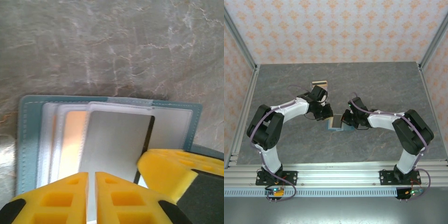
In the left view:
Q1. Compute the left/right, up/down and forward/back components of the move to the tan-orange card near 73,135, in the hand frame. Use cm.
A1. 1.2cm to the left, then 0.7cm up, then 3.1cm forward

Q2. how far ahead along the gripper direction is the pale grey card near 117,140
Use cm.
A2. about 4.5cm

Q3. Estimate the left/right move needed to align the gripper with the pale grey card near 117,140. Use cm.
A3. 1.9cm to the right

